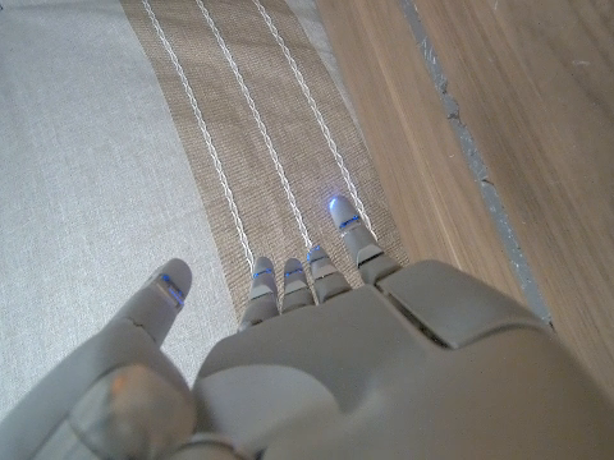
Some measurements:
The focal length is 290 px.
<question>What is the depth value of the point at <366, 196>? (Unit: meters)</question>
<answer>It's roughly 0.519 meters from the lens.</answer>
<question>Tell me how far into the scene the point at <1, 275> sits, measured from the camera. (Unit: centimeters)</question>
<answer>Roughly 52.5 centimeters from the viewpoint.</answer>
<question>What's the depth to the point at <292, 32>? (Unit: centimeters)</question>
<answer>About 59.4 centimeters.</answer>
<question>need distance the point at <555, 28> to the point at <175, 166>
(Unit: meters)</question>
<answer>It comes to 0.552 meters.</answer>
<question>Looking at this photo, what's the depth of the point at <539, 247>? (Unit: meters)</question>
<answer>Around 0.212 meters.</answer>
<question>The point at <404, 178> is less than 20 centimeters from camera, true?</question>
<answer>No.</answer>
